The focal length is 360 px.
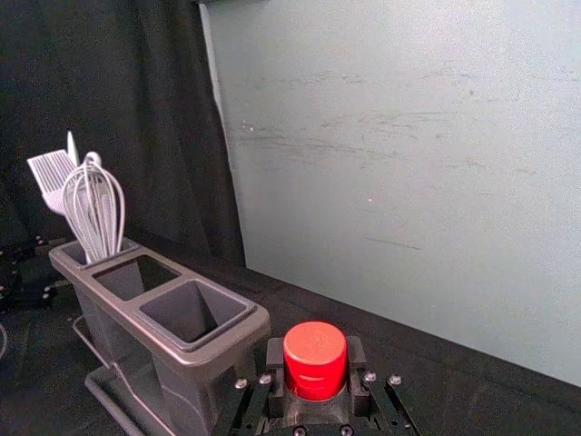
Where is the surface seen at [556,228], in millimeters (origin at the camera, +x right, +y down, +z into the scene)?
(418, 15, 557)

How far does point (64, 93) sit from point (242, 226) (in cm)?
52.9

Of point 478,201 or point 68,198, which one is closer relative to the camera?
point 68,198

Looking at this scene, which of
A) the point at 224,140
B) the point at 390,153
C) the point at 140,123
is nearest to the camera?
the point at 390,153

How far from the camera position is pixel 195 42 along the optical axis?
2.754ft

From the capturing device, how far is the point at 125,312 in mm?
222

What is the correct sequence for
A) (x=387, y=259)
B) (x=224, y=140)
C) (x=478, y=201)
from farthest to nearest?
(x=224, y=140)
(x=387, y=259)
(x=478, y=201)

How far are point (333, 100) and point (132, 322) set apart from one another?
24.27 inches

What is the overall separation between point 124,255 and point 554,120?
588mm

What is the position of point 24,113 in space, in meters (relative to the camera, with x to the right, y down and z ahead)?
(-0.536, -0.211, 0.714)

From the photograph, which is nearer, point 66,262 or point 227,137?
point 66,262

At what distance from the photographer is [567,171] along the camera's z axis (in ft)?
1.714

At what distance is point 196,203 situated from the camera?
968mm

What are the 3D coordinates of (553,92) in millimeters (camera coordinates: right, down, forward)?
(373, -179, 501)

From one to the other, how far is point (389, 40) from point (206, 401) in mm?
623

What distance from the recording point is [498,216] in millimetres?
603

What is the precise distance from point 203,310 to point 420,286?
594 millimetres

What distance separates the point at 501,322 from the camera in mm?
662

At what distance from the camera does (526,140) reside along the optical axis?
1.775 ft

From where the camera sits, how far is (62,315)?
1.657 ft

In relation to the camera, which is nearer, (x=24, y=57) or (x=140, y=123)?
(x=24, y=57)

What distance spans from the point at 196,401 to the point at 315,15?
69.4cm

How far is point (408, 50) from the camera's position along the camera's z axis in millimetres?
601
